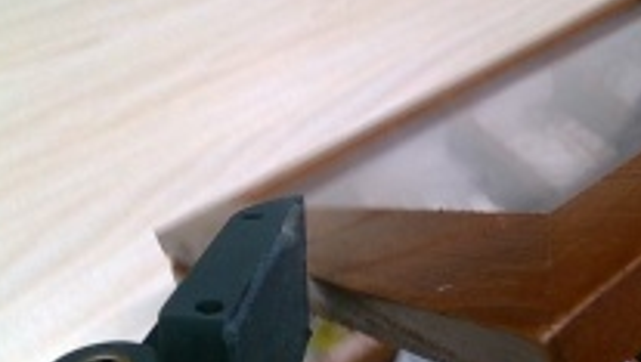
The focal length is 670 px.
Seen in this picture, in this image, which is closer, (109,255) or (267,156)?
(109,255)

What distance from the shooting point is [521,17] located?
41.8cm

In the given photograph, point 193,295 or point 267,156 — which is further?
point 267,156

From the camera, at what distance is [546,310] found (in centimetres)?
6.2

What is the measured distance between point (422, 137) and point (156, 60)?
0.650 ft

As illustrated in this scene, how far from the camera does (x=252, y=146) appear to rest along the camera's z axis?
13.60 inches

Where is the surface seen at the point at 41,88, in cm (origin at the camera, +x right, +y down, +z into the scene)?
(-14.5, -4.8, 38.2)

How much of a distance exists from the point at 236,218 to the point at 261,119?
0.868 feet

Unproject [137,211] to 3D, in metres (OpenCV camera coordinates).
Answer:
(-0.081, 0.015, 0.320)

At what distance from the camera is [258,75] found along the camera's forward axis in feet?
1.260

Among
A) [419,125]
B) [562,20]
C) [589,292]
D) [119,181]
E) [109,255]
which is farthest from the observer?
[562,20]

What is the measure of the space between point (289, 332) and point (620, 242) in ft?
0.147

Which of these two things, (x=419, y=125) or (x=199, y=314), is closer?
(x=199, y=314)

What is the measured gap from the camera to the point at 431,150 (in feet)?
0.754

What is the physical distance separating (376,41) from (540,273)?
1.132ft

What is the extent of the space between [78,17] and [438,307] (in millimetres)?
399

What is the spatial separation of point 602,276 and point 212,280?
0.044m

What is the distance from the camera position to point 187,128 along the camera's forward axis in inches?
14.02

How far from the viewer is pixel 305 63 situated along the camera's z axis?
1.280 feet

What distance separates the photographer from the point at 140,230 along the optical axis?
1.026ft

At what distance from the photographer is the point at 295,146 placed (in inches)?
13.54

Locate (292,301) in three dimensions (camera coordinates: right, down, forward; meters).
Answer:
(-0.003, 0.016, 0.092)

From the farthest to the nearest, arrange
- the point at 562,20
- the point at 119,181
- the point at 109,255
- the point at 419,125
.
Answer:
the point at 562,20 → the point at 119,181 → the point at 109,255 → the point at 419,125
